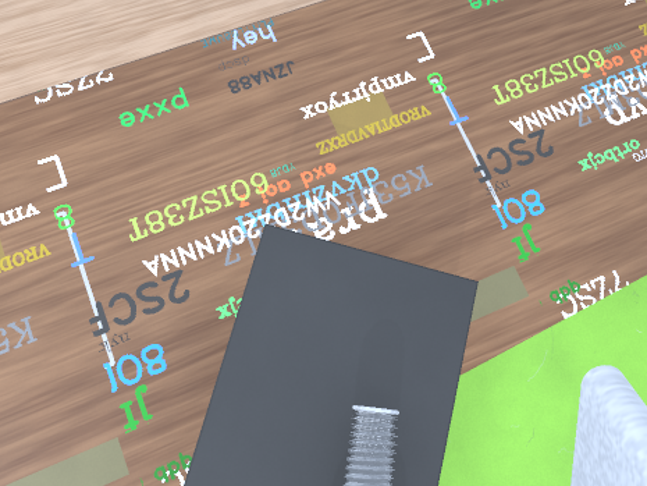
For this image, determine the depth of the bolt located at [368, 479]. Tell me briefly. Somewhere near 7.9 inches.
For this image, determine the depth of the box located at [306, 386]. Tell me briefly. Somewhere near 8.9 inches.
For this image, determine the depth of the surface at [171, 279]. Tell me briefly. Somewhere near 10.8 inches.
For this image, determine the depth of the surface at [253, 372]. Tell me briefly. Somewhere near 8.9 inches.
For this image, determine the depth of the surface at [189, 362]. Tell me briefly. Somewhere near 10.5 inches.
